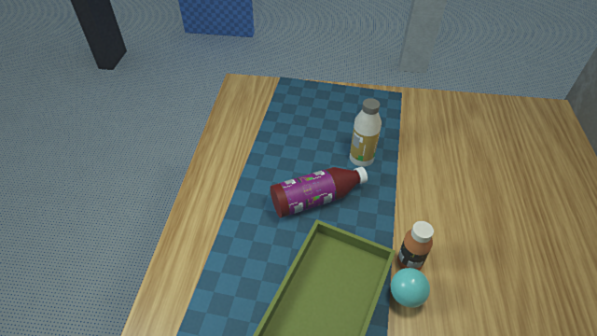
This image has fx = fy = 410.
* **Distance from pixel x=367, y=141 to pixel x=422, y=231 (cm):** 22.1
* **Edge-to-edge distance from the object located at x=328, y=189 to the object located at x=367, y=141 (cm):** 3.5
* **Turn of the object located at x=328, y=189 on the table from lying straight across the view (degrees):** 22
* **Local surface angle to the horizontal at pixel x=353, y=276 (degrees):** 0
